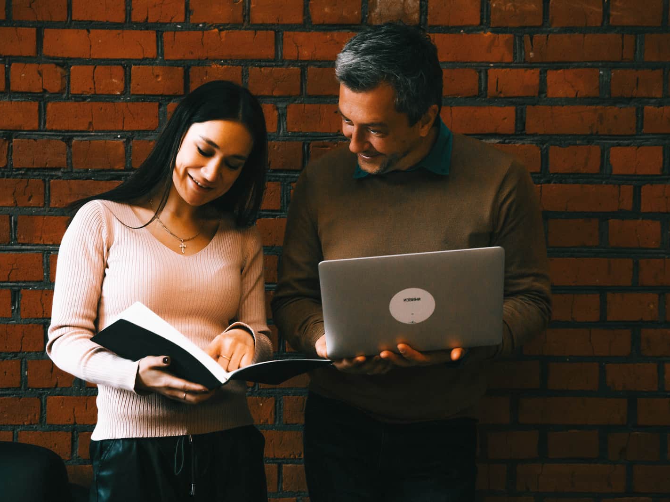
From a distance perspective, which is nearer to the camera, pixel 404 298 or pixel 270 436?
pixel 404 298

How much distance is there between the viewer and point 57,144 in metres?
1.81

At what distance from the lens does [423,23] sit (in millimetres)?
1787

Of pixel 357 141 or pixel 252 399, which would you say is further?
pixel 252 399

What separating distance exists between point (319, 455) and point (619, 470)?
103 cm

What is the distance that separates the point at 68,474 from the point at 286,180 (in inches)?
45.7

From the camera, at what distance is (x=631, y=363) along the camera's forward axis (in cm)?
182

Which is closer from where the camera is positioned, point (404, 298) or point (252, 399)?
point (404, 298)

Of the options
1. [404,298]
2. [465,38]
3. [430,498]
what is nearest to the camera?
[404,298]

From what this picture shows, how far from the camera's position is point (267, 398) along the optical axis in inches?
73.5

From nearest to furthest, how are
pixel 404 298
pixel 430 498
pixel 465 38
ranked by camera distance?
pixel 404 298 → pixel 430 498 → pixel 465 38

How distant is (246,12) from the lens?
179cm

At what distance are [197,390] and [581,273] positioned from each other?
4.04ft

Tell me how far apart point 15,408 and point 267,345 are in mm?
950

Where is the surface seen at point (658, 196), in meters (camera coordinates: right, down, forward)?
(1.01, -0.17, 1.79)

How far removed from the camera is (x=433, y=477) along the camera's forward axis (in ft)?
4.72

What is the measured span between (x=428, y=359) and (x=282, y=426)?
31.0 inches

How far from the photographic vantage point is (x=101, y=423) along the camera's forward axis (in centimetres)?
135

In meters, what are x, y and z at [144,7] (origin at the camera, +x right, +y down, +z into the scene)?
(-0.58, -0.74, 1.78)

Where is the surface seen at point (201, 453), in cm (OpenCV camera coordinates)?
(-31, 46, 134)

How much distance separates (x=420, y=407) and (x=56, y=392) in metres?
1.17

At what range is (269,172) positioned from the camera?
1.83 metres

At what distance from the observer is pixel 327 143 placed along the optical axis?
1825 millimetres
